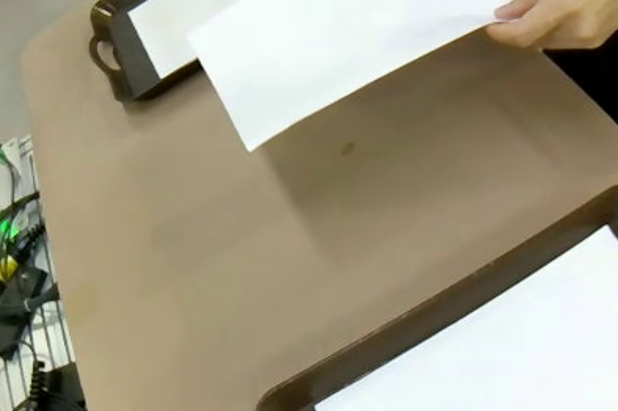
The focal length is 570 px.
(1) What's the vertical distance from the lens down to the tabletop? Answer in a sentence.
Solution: It's 46.0 cm up.
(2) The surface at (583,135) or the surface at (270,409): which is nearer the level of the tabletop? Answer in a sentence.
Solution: The surface at (583,135) is lower.
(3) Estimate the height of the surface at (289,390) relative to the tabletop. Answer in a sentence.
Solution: It's 2.8 cm up.
